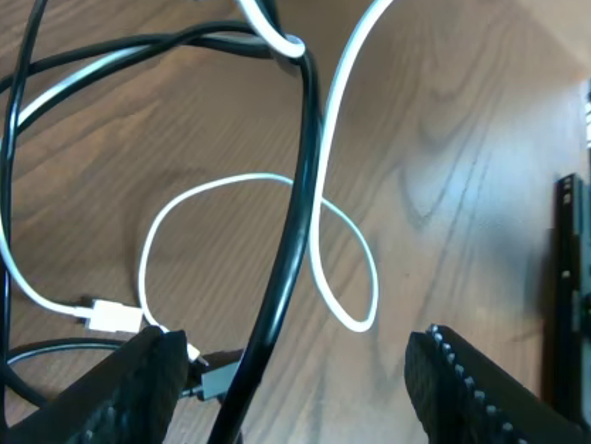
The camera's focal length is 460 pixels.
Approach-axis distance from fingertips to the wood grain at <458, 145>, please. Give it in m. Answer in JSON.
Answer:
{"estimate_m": 0.381}
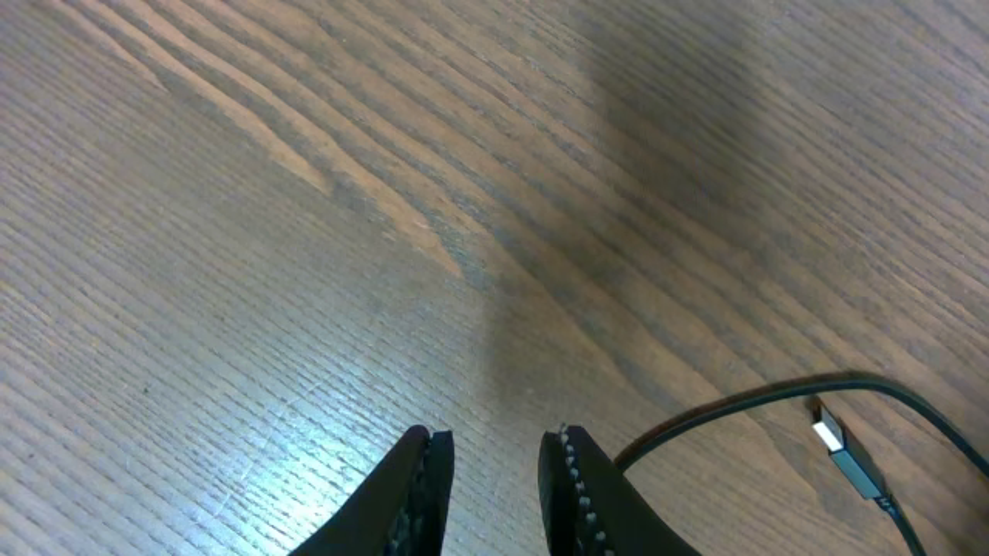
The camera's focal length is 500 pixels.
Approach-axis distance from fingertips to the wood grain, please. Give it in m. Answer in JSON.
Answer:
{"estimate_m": 0.112}
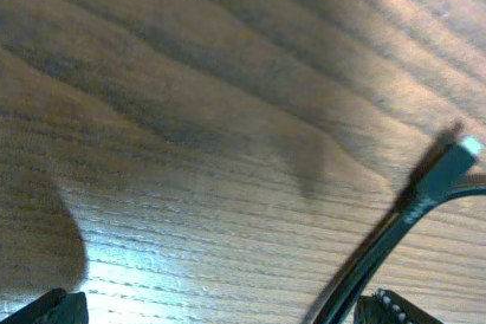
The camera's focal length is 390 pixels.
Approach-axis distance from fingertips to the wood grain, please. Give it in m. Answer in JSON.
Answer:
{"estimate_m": 0.024}
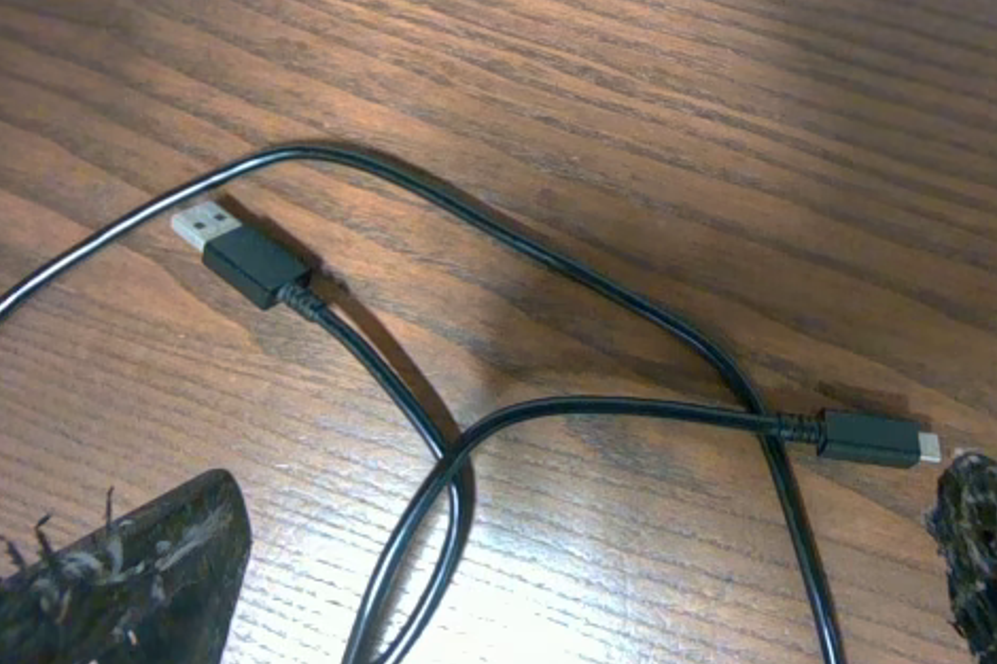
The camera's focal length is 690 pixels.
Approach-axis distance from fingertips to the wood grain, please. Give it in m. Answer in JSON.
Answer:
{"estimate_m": 0.101}
